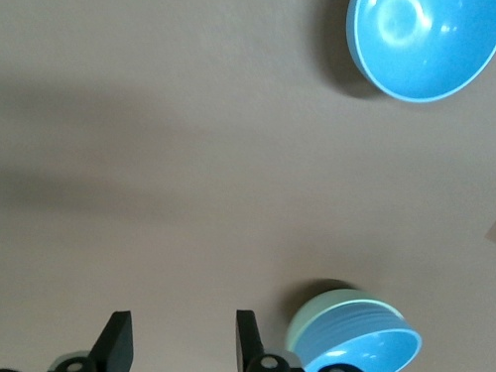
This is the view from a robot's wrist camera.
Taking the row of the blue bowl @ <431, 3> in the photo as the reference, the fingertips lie below it.
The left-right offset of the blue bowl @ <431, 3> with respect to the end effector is 21.1 centimeters to the right.
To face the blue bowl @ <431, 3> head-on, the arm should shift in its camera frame up.
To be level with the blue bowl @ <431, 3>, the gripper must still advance 19.9 centimeters.
